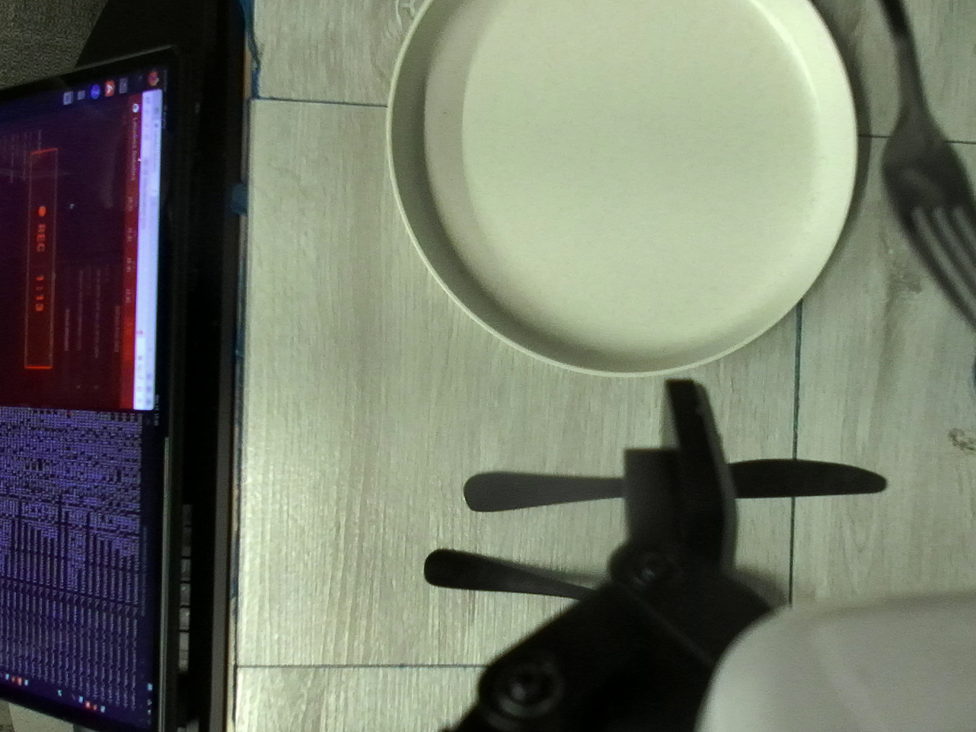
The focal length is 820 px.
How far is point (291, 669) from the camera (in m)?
0.446
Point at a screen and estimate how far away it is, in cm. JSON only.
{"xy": [52, 228], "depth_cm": 46.1}
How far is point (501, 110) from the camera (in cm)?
45.1
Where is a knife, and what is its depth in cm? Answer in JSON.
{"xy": [812, 481], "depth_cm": 47.2}
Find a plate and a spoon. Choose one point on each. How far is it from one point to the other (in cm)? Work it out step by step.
Plate: pixel (628, 167), depth ≈ 45.8 cm
Spoon: pixel (492, 571), depth ≈ 45.4 cm
Gap across the image ≈ 23.7 cm
Depth gap = 45.8 − 45.4 = 0.4 cm
Distance = √(gap across the image² + depth gap²) = √(23.7² + 0.4²) = 23.7 cm
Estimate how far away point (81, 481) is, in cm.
44.6
